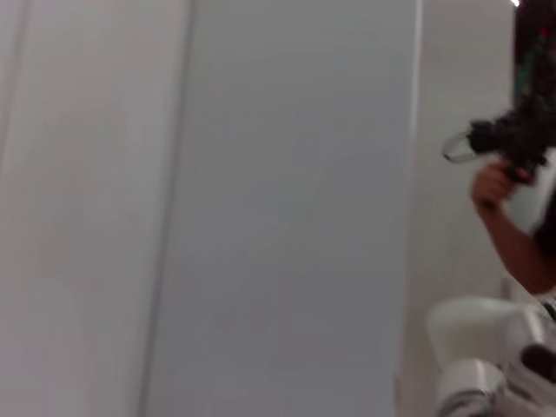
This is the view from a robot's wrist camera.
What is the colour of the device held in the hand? The device held in the hand is black.
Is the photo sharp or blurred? Blurred.
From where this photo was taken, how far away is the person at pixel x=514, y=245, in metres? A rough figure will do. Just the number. 1.08
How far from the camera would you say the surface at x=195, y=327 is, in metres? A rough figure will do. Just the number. 0.77
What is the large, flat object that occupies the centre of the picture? It is a plain, pale grey upright panel.
